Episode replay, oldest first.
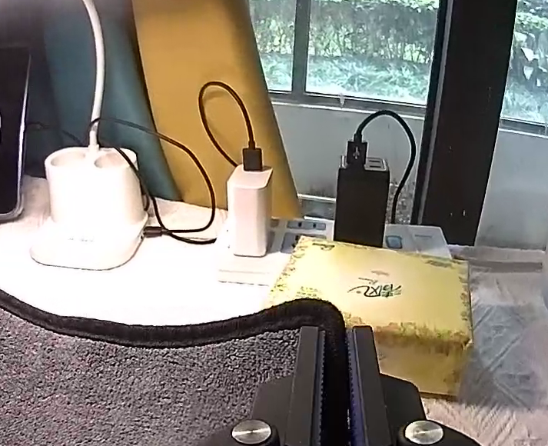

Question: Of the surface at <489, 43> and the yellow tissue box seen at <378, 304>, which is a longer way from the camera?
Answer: The surface at <489, 43>

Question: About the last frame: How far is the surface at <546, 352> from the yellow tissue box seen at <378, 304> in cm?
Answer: Approximately 14.0cm

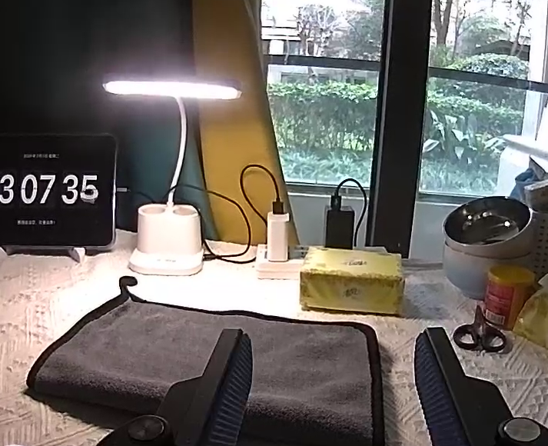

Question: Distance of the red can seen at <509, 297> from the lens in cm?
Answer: Approximately 48.1cm

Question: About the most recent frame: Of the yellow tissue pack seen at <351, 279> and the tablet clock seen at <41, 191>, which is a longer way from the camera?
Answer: The tablet clock

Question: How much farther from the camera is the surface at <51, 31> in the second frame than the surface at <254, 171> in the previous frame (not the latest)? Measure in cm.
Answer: 29.9cm

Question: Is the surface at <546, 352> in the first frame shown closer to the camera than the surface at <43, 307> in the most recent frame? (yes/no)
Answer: Yes

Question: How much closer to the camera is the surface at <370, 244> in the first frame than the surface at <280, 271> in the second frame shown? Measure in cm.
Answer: 29.1cm

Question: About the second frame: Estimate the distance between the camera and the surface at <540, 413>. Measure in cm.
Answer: Approximately 33.6cm

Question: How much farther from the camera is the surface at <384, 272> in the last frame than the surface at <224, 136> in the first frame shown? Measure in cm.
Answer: 13.5cm

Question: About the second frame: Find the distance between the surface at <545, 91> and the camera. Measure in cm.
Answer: Approximately 213.6cm

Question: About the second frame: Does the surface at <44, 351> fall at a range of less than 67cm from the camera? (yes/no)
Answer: Yes

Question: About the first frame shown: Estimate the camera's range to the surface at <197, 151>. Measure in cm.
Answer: Approximately 42.6cm

